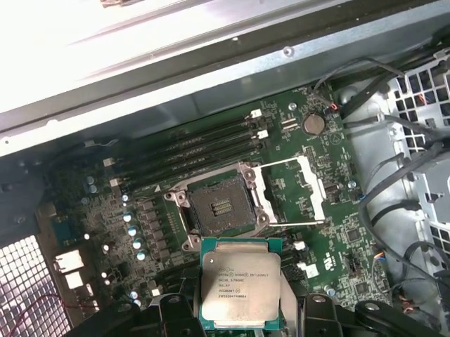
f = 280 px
[request] From the camera, how far is the cpu?
[reply] 14.7 cm
[request] The socket — how wide is it in reality?
[reply] 5.9 cm
[request] Give an estimate of the distance between the socket at pixel (219, 206) and the cpu at pixel (240, 285).
[reply] 13.9 cm
